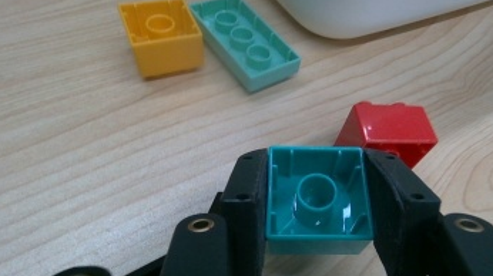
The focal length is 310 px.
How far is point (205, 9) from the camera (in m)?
0.174
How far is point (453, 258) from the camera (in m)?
0.062
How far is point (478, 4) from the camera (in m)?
0.255
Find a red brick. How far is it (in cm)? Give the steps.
Location: (388, 131)
Endpoints: (346, 116), (436, 143)
Size in pixels = √((436 − 346)² + (143 − 116)²) = 94 px
True size ≈ 3.7 cm
Depth = focal length × true size / size in pixels = 310 × 3.7 / 94 = 12.2 cm
